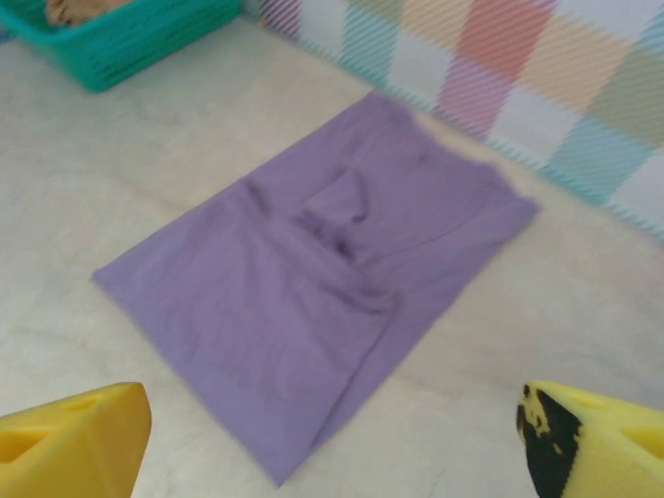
[request] depth from camera for the point at 339,125
[reply] about 0.554 meters
[request] How much distance lies between the point at 162,182 and the point at 562,423, point to point?
[reply] about 0.491 meters
[request] How far is the point at 292,431 to the point at 538,94?
[reply] about 0.475 meters
[request] Could you estimate how far the point at 216,39 is from the camera?
[reply] about 0.641 meters
[request] How far is the point at 79,103 from where the picture was taken?
[reply] about 0.549 meters
[request] The point at 339,125 is how far from the point at 79,103?
[reply] about 0.356 meters
[request] Need depth of the point at 562,423 from the camera.
[reply] about 0.078 meters
